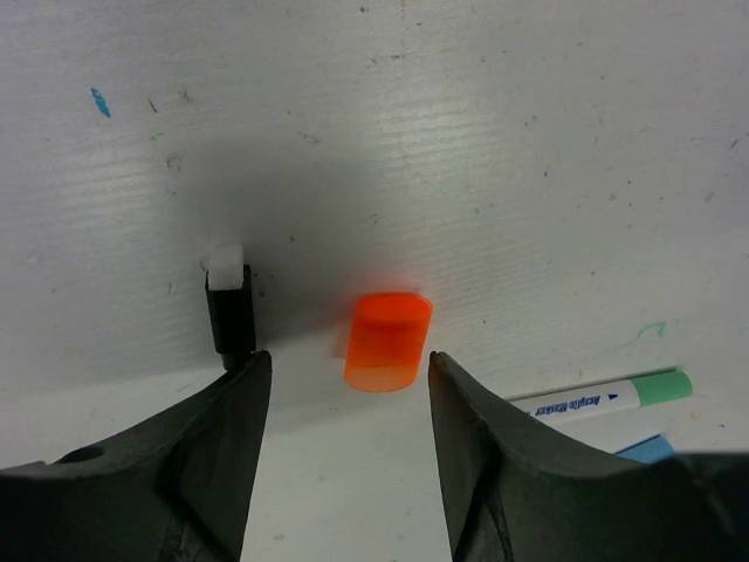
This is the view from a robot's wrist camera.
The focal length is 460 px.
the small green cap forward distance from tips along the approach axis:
24 mm.
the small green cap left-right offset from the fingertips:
Right 140 mm.
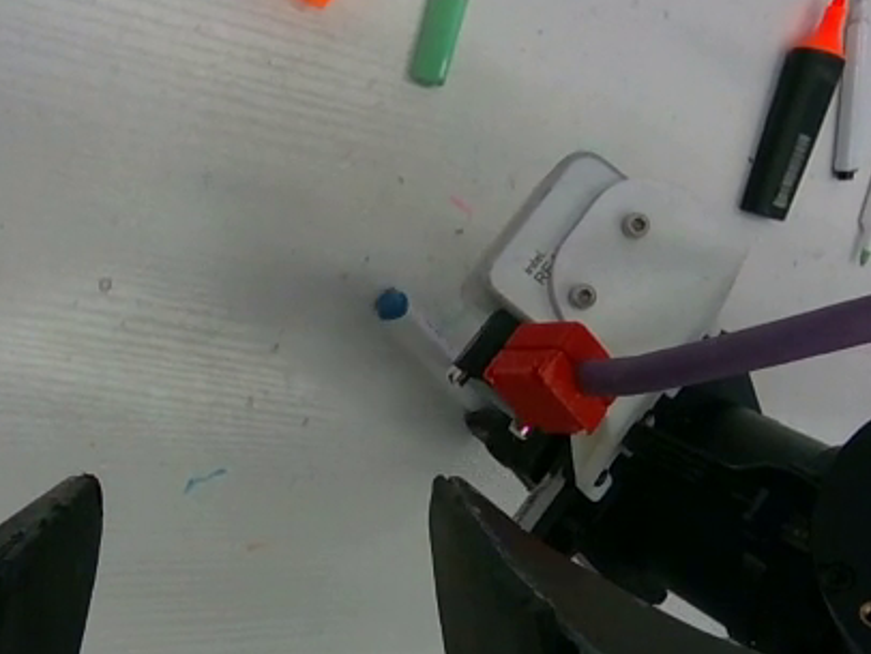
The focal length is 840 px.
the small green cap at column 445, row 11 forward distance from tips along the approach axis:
200 mm.
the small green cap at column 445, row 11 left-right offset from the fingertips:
Right 52 mm.
